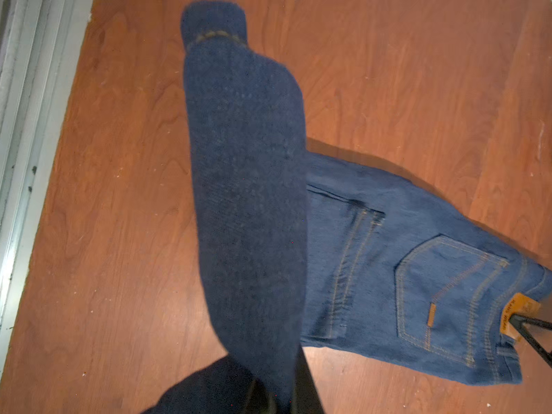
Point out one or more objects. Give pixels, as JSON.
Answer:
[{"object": "leg", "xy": [248, 179]}]

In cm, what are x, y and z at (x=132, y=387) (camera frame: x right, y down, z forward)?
(-16.7, 19.6, 26.7)

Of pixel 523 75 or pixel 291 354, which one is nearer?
pixel 291 354

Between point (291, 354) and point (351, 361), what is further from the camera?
point (351, 361)

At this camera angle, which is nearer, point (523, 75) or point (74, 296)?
point (74, 296)

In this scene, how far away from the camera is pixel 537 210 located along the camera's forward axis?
0.376 metres

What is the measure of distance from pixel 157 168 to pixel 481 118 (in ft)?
1.477

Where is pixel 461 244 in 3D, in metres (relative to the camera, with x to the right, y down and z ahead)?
(0.260, 0.050, 0.314)

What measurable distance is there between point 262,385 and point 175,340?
0.255 metres

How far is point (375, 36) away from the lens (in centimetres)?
29.7

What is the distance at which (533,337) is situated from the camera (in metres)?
0.351

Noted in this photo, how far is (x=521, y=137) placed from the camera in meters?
0.359

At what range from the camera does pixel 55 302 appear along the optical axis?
247 mm

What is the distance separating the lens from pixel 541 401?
0.417 m

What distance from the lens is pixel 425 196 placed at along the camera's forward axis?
30.0cm

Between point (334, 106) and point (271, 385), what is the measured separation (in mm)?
290

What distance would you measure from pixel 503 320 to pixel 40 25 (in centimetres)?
72.3

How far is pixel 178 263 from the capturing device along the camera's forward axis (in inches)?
10.53
